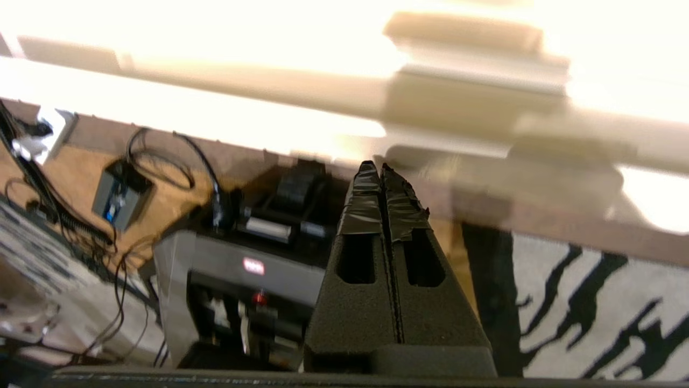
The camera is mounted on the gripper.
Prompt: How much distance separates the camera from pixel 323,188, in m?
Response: 0.616 meters

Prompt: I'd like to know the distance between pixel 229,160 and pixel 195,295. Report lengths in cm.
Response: 27.0 centimeters

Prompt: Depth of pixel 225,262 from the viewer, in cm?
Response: 51.4 centimeters

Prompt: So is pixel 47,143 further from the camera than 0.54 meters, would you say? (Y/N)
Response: Y

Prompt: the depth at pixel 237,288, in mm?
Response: 532 millimeters

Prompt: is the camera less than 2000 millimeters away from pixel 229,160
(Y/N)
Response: Y

